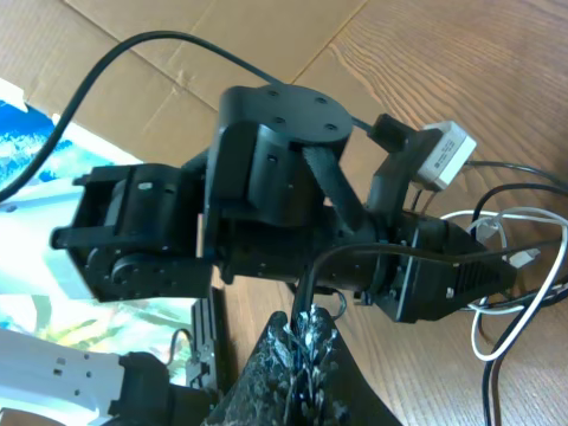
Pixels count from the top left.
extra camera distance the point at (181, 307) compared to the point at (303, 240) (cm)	98.3
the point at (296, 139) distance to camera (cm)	18.0
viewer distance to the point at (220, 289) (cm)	65.5
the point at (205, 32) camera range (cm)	74.7
